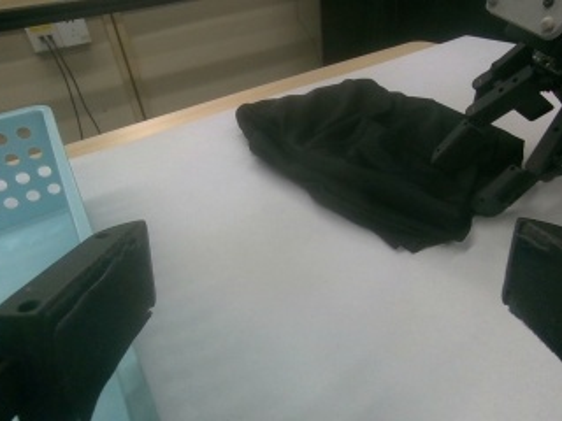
The Euclidean distance from pixel (367, 200) to the cloth at pixel (357, 148) measures 5.2 centimetres.
The camera's distance to the cloth at pixel (357, 148) comes out to 29.7 centimetres.
Taking depth into account, pixel (557, 60) and pixel (125, 121) are 146.7 centimetres apart.
Judging by eye, pixel (125, 121) is 145.4 centimetres from the camera.
